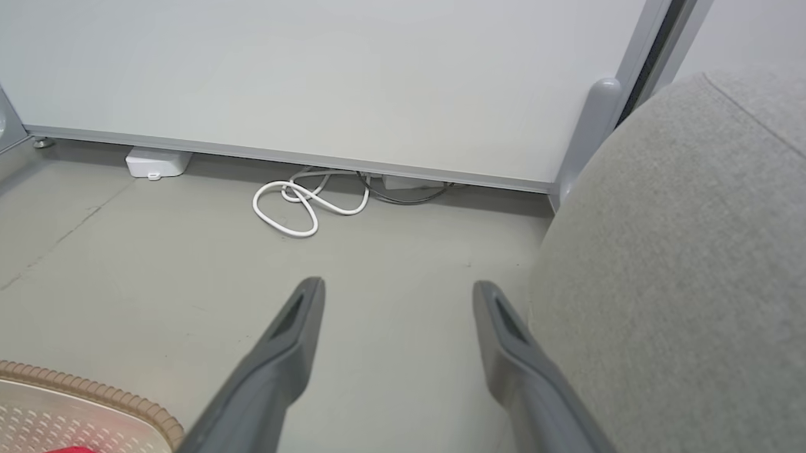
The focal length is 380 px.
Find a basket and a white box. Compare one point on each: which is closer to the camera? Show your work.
Basket: at (2, 411), depth ≈ 26.7 cm
White box: at (153, 163), depth ≈ 66.8 cm
Depths: 26.7 < 66.8
Answer: basket
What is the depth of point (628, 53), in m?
0.46
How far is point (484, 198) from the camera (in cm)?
70.2
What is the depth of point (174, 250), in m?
0.55
